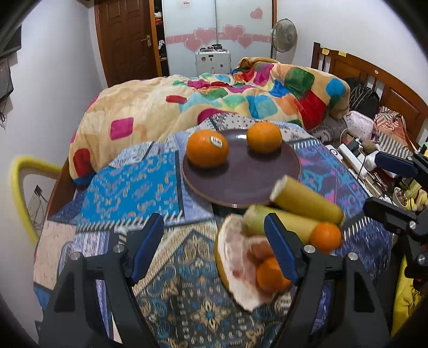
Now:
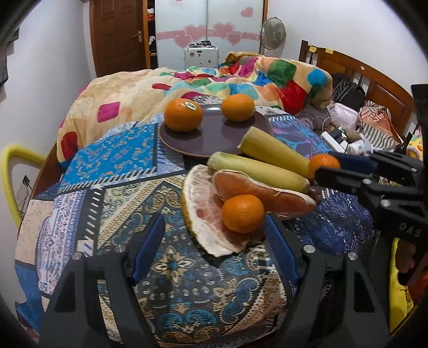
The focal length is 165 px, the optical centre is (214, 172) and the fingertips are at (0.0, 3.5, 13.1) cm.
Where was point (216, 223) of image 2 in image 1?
[250, 280]
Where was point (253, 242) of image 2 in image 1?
[281, 291]
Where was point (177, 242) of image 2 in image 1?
[213, 294]
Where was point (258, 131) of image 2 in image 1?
[292, 183]
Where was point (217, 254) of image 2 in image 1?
[251, 307]
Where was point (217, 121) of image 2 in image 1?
[242, 153]
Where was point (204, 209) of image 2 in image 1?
[240, 269]
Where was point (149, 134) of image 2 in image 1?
[170, 167]
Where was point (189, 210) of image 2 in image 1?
[225, 271]
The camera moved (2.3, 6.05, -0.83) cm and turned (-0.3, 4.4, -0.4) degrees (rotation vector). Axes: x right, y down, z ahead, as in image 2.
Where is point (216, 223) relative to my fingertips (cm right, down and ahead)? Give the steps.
In image 1: (250, 280)
Lens distortion: too large to triangulate
Estimated depth ≈ 14.6 cm
Right of the camera = (x - centre x) × depth / focal length = (216 - 214) × 14.6 / 165 = 0.2 cm
Down from the camera = (y - centre y) × depth / focal length = (223 - 172) × 14.6 / 165 = 4.5 cm
From the fingertips = (right, down, depth) - fingertips = (0.2, 4.5, 14.6) - (0.0, 3.5, 13.1) = (0.2, 1.0, 1.5) cm
Would closing now pinch that exact spot? maybe
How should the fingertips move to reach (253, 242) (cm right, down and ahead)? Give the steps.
In image 1: (281, 291)
Lens distortion: too large to triangulate
Estimated depth ≈ 14.5 cm
Right of the camera ≈ 3.8 cm
Down from the camera ≈ 6.7 cm
From the fingertips = (right, down, depth) - fingertips = (3.8, 6.7, 14.5) - (0.0, 3.5, 13.1) = (3.8, 3.2, 1.4) cm
Would closing now pinch that exact spot? no
